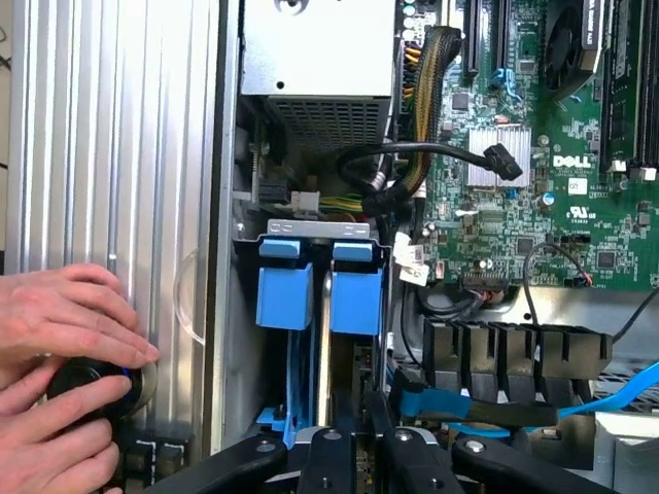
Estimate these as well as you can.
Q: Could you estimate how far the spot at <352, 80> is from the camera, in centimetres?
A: 16.6 centimetres
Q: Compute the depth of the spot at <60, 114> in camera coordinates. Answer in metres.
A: 0.360 metres
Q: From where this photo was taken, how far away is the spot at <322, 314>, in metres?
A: 0.184 metres
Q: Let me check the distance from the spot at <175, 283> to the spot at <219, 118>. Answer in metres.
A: 0.217 metres
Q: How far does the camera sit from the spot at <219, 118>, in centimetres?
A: 16.6 centimetres
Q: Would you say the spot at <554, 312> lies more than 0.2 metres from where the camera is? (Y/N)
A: Y
